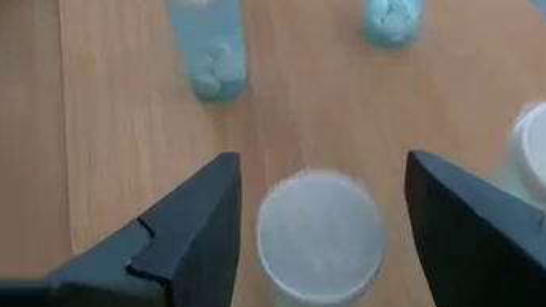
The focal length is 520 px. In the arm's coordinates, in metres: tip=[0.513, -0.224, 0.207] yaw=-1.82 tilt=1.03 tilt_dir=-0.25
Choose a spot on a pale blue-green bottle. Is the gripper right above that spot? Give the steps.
Pale blue-green bottle: at (319, 250)
Going straight down, the gripper lands at: (333, 169)
Offset right in the image ≈ -0.004 m
Offset up in the image ≈ -0.018 m
Image right, in the arm's axes = (cos(yaw), sin(yaw)) = (cos(-1.82), sin(-1.82)) = (-0.247, -0.969)
Image up, in the arm's axes = (-sin(yaw), cos(yaw)) = (0.969, -0.247)
Move = offset right × image right + offset up × image up = -0.004 × (-0.247, -0.969) + (-0.018) × (0.969, -0.247) = (-0.016, 0.008) m
Goal = tip + move = (0.513, -0.224) + (-0.016, 0.008) = (0.497, -0.216) m
Distance to move = √((-0.016)² + 0.008²) = 0.018 m
Lined up (within 0.02 m)? 0.018 < 0.02, so yes
